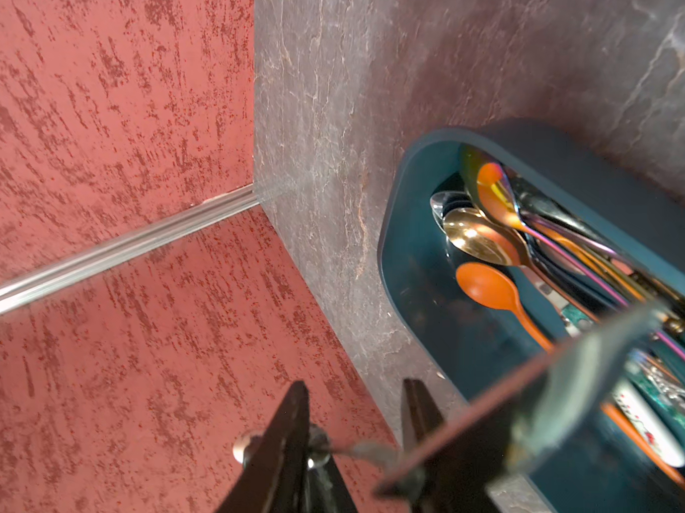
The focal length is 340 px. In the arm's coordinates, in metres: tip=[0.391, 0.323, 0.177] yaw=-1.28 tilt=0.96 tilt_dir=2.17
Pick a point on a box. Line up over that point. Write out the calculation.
Box: pixel (406, 208)
Spot straight below the gripper: (617, 186)
Offset right in the image: about -0.085 m
Offset up in the image: about -0.044 m
Image right, in the arm's axes = (cos(yaw), sin(yaw)) = (cos(-1.28), sin(-1.28)) = (0.287, -0.958)
Image up, in the arm's axes = (-sin(yaw), cos(yaw)) = (0.958, 0.287)
Move = offset right * image right + offset up * image up = -0.085 * (0.287, -0.958) + (-0.044) * (0.958, 0.287) = (-0.067, 0.069) m
New position = tip + move = (0.391, 0.323) + (-0.067, 0.069) = (0.324, 0.392) m
Distance to move = sqrt((-0.067)^2 + 0.069^2) = 0.096 m
Lined up before the move (within 0.02 m)? 0.096 >= 0.02, so no
